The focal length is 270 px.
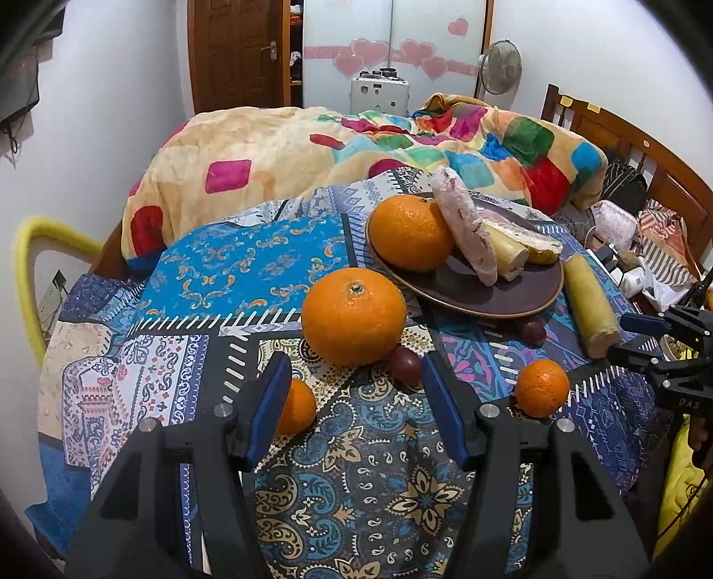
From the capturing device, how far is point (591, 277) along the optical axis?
0.595 feet

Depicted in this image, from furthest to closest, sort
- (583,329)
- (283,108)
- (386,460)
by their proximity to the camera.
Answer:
(283,108)
(583,329)
(386,460)

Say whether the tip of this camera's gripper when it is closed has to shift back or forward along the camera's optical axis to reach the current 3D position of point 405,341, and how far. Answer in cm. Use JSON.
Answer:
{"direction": "forward", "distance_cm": 4.9}

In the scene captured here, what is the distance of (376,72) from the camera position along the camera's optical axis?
4.388 feet

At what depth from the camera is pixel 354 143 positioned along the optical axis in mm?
481

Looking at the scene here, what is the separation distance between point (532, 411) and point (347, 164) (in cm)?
43.5

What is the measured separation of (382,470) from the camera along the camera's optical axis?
11.8 centimetres

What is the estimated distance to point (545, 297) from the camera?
7.13 inches

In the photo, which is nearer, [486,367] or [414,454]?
[414,454]

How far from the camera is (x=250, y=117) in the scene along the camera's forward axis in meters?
0.610

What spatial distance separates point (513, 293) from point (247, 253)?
23.7 cm

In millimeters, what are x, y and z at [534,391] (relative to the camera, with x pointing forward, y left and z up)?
(123, -100, -59)

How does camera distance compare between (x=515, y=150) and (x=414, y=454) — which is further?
(x=515, y=150)

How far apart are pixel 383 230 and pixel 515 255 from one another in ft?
0.357

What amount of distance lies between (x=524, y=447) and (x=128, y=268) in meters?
0.668

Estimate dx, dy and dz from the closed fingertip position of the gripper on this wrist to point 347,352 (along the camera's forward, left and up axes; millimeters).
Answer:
(14, 5, 0)

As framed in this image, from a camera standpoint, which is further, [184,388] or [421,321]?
[421,321]

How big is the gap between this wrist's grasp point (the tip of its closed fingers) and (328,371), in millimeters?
41

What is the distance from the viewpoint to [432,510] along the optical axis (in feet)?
0.327

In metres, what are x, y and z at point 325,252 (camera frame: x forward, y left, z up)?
(0.244, 0.029, 0.032)

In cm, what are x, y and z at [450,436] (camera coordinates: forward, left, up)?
(7.3, -2.9, -4.7)

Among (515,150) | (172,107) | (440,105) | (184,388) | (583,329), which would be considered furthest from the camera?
(172,107)

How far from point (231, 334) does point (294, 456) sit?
3.85 inches

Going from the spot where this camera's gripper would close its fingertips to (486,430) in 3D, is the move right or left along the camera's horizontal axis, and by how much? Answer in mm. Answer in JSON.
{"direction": "right", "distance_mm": 38}

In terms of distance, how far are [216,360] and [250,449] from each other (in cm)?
12.0

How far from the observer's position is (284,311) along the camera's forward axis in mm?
195

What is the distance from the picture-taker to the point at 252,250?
0.796 ft
